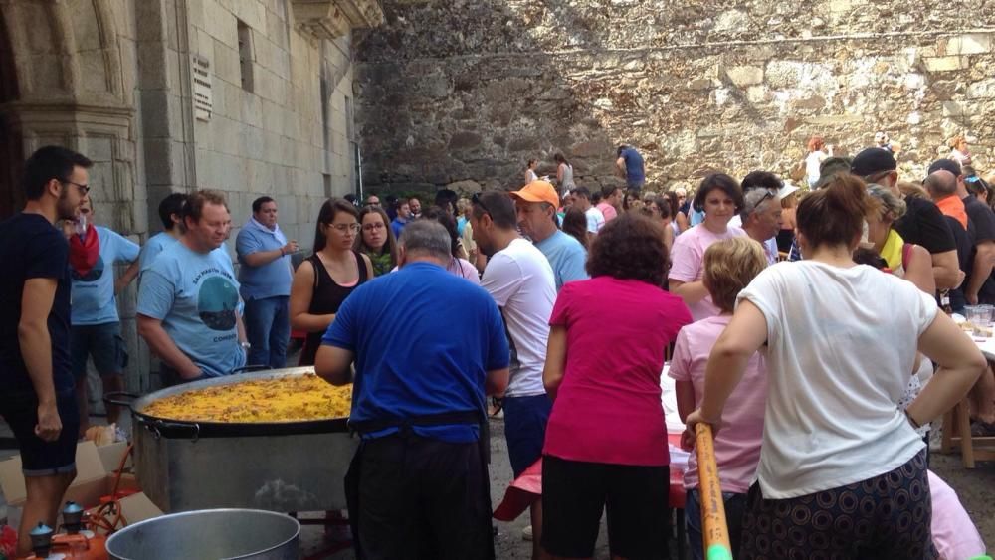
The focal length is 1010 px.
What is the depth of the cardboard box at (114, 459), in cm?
470.3
